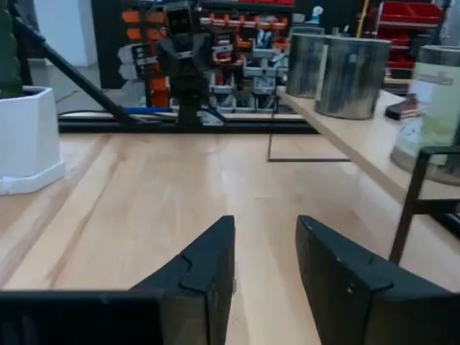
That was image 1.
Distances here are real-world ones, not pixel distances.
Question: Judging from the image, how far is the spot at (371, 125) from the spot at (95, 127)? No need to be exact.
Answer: 60cm

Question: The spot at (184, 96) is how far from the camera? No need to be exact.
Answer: 72cm

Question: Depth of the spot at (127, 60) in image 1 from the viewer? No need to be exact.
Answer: 270cm

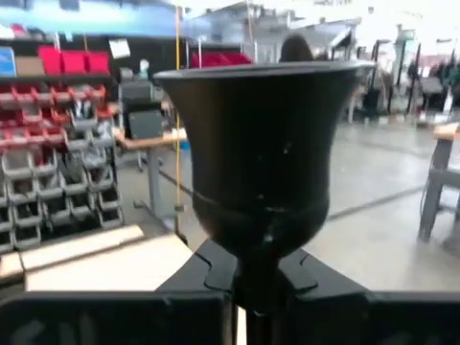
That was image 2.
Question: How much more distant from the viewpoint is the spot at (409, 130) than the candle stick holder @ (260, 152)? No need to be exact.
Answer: 546cm

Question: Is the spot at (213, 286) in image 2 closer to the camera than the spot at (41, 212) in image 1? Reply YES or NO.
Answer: YES

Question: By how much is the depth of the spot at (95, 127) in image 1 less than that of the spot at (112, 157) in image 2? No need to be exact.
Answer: 149cm

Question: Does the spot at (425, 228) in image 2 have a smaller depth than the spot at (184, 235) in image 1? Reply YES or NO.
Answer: NO

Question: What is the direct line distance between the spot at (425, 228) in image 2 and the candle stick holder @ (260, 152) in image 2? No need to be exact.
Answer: 278cm

